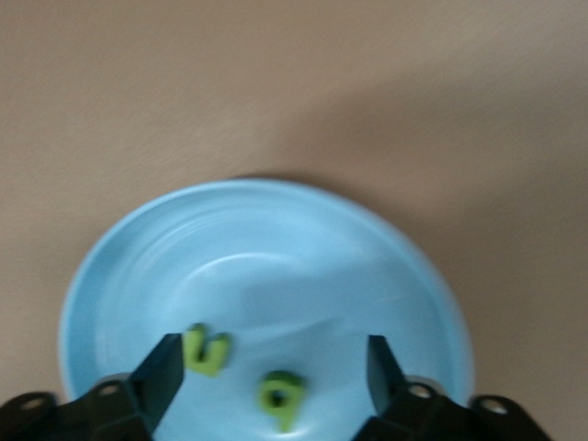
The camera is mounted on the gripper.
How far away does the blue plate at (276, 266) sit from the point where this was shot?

The camera sees the blue plate at (276, 266) at a depth of 18 cm.

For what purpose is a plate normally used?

Holding and serving food.

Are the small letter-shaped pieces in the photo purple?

No, the small letter-shaped pieces are green.

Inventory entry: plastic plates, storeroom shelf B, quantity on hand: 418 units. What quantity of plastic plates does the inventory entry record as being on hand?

The inventory entry records 418 units on hand.

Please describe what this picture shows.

The picture shows two green letter-shaped pieces on a round blue plate, which rests on a plain tan surface, with the black fingers of a gripper visible at the bottom.

